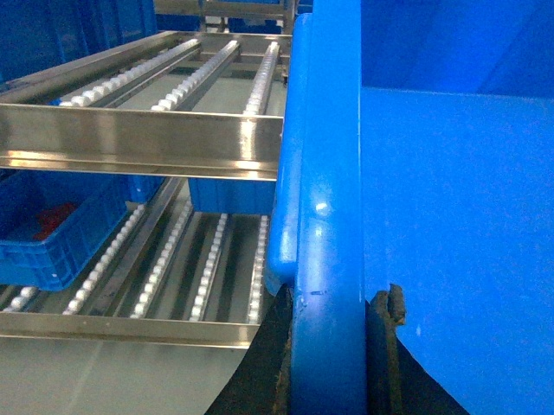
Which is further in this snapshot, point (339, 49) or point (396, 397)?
point (339, 49)

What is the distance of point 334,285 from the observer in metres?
0.078

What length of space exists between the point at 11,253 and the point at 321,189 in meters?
1.067

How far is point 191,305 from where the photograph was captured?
101.1 centimetres

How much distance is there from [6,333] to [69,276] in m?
0.190

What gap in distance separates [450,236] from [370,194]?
0.212ft

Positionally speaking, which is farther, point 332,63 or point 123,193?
point 123,193

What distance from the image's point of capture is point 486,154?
278mm

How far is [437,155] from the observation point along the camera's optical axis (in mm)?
277

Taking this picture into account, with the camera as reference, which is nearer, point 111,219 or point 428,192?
point 428,192

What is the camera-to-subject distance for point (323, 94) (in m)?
0.099

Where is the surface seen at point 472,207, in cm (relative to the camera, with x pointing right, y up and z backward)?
(14.0, 0.6, -26.0)

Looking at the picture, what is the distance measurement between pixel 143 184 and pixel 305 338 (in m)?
1.308

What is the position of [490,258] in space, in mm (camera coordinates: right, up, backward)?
(144, -30, -245)

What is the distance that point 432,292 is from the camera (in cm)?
23.4

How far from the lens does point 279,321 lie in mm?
80

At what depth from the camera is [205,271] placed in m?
1.050

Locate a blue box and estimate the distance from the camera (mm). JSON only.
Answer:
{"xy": [60, 233], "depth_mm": 919}
